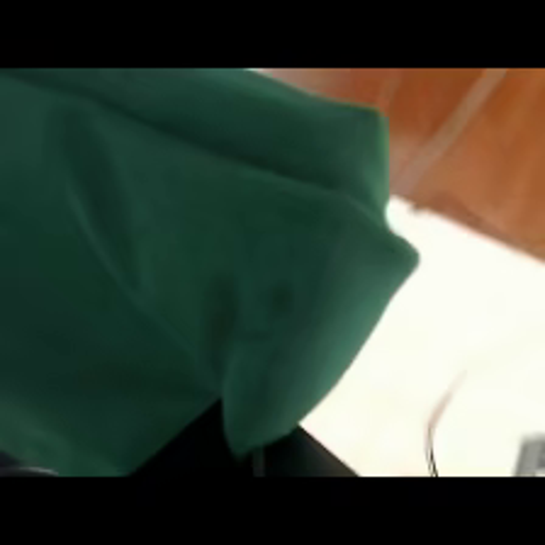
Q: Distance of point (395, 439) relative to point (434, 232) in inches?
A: 9.3 in
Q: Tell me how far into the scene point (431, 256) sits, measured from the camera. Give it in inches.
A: 22.5 in
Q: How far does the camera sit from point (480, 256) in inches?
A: 23.7 in
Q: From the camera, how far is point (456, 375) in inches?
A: 25.4 in
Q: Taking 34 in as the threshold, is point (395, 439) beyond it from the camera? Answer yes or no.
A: no
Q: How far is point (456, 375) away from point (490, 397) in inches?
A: 2.9 in
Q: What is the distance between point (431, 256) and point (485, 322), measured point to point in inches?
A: 5.0 in
